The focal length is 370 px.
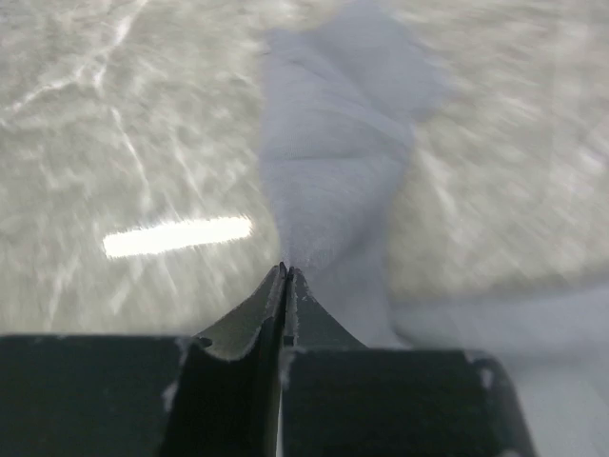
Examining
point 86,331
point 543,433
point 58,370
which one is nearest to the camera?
point 58,370

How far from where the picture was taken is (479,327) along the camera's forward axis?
312 mm

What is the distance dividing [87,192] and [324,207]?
0.19 m

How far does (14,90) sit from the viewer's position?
0.938 feet

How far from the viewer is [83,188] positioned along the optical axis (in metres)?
0.29

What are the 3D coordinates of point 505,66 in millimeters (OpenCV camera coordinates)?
(179, -145, 325)

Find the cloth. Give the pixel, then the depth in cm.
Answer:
(333, 162), 29.8 cm

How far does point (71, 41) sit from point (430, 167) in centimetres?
30.7

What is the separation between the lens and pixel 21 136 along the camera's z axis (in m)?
0.29

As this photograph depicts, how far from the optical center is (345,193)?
11.61 inches

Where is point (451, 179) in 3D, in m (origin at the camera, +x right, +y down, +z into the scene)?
(0.127, -0.044, 0.318)

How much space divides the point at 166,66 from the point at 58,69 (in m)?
0.08

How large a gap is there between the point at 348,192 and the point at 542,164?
0.595ft

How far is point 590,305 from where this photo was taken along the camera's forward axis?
0.32 m

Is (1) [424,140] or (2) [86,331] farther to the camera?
(1) [424,140]

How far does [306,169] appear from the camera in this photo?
0.30 metres

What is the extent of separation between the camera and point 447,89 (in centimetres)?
31.9

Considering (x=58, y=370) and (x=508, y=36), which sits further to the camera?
(x=508, y=36)
